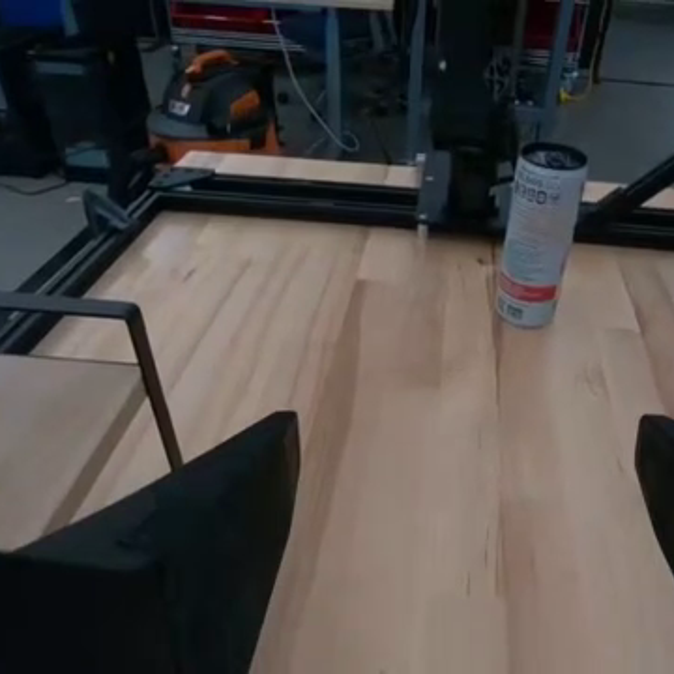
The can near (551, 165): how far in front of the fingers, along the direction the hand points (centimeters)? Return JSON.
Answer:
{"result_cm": 40.1}
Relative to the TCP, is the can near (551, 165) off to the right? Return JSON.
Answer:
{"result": true}
